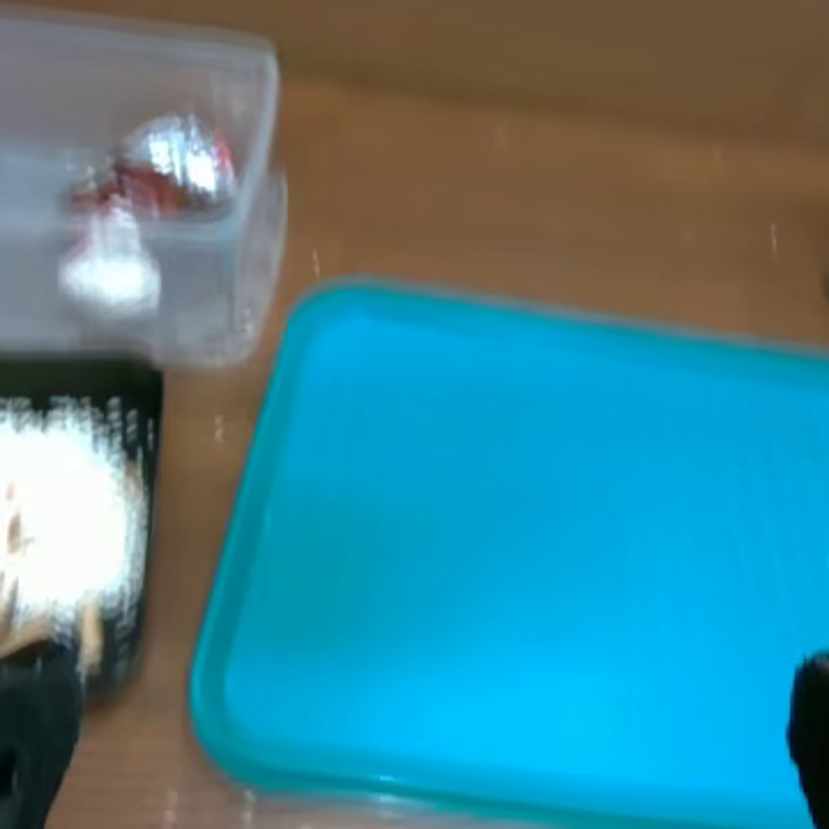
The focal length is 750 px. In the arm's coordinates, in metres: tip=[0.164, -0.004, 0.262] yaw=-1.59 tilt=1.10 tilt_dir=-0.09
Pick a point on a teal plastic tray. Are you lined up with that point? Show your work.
Teal plastic tray: at (581, 514)
Going straight down, the gripper lands: below the image
Offset right in the image ≈ 0.122 m
Offset up in the image ≈ 0.181 m
Image right, in the arm's axes = (cos(yaw), sin(yaw)) = (cos(-1.59), sin(-1.59)) = (-0.019, -1.000)
Image up, in the arm's axes = (-sin(yaw), cos(yaw)) = (1.000, -0.019)
Move = offset right × image right + offset up × image up = 0.122 × (-0.019, -1.000) + 0.181 × (1.000, -0.019) = (0.179, -0.125) m
Target = tip + move = (0.164, -0.004) + (0.179, -0.125) = (0.343, -0.129) m
Length of the move = √(0.179² + (-0.125)²) = 0.218 m
Lined up (within 0.02 m)? 0.218 ≥ 0.02, so no
